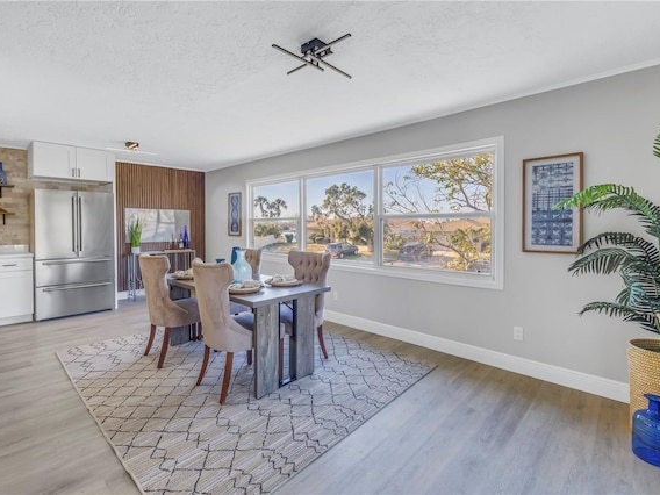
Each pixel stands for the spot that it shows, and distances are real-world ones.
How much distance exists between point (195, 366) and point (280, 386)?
93 cm

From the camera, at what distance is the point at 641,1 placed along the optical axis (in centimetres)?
179

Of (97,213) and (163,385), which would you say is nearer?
(163,385)

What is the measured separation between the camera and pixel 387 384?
294cm

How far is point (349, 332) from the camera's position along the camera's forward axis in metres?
4.33

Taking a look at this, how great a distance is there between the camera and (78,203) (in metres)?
5.01

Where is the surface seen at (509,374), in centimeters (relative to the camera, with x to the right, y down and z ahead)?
(158, 112, 312)

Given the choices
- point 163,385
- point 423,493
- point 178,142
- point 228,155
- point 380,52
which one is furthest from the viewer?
point 228,155

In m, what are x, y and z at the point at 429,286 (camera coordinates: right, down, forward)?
(1.06, 0.41, 3.76)

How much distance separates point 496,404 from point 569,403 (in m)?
0.54

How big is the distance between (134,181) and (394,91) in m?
5.16

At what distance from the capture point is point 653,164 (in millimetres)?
2484

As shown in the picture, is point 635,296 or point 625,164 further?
point 625,164

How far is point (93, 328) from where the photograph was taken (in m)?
4.49

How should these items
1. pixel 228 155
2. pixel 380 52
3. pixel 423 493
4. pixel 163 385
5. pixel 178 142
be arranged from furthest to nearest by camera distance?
pixel 228 155
pixel 178 142
pixel 163 385
pixel 380 52
pixel 423 493

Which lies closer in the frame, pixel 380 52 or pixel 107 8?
pixel 107 8

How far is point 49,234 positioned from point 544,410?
598 cm

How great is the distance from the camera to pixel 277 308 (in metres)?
2.84

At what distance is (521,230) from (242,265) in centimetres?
256

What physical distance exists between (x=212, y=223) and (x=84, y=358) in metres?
3.95

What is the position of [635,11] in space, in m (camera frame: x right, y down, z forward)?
(1.60, -1.24, 1.86)

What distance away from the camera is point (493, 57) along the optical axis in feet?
7.75

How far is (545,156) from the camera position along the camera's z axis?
294cm
